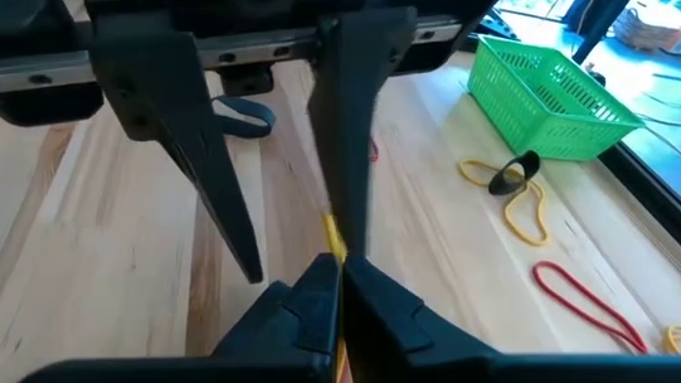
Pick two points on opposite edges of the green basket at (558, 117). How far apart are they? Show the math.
Real size ≈ 15.9 cm
Edge pixels: (477, 51), (598, 153)
Apparent size = √((598 − 477)² + (153 − 51)²) = 158 px
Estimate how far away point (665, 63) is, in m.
3.73
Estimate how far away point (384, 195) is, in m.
0.31
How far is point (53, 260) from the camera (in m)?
0.21
